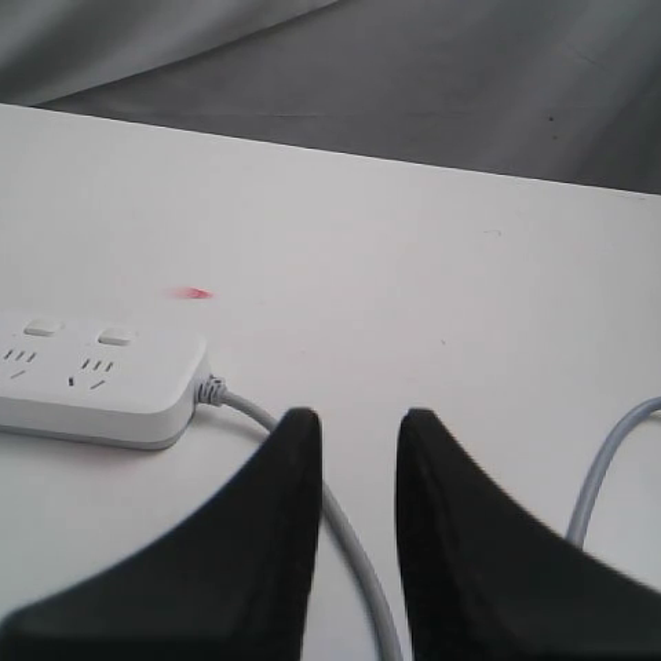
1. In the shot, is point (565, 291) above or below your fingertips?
Point (565, 291) appears above the fingertips in the shot.
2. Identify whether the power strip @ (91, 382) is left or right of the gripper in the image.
Left, I think.
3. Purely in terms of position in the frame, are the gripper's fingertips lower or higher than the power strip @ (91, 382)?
In the frame, the gripper's fingertips appear lower than the power strip @ (91, 382).
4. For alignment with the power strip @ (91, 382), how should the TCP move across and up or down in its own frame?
Go 5.2in left and 3.4in down.
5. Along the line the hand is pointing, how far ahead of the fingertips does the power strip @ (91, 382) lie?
Around 8.4in forward.
